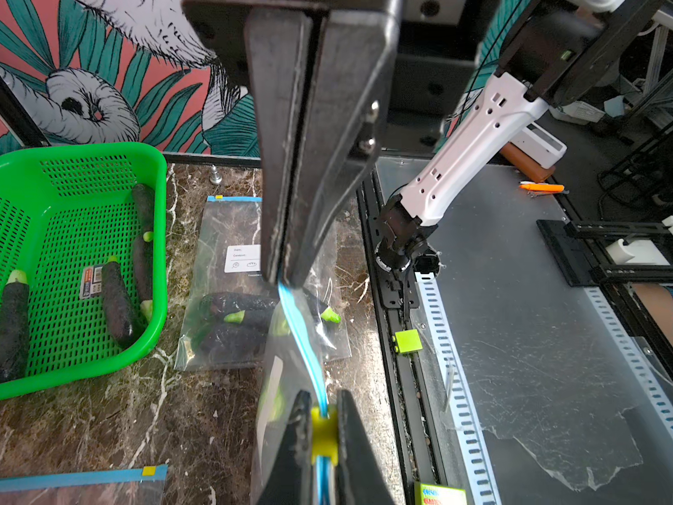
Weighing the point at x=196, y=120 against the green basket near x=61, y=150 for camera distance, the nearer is the green basket near x=61, y=150.
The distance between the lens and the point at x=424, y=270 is 57.3 cm.
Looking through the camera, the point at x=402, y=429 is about 42.4 cm away.
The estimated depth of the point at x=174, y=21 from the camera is 47.5 cm.
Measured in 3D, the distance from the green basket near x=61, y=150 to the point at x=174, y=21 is 28.5 cm.
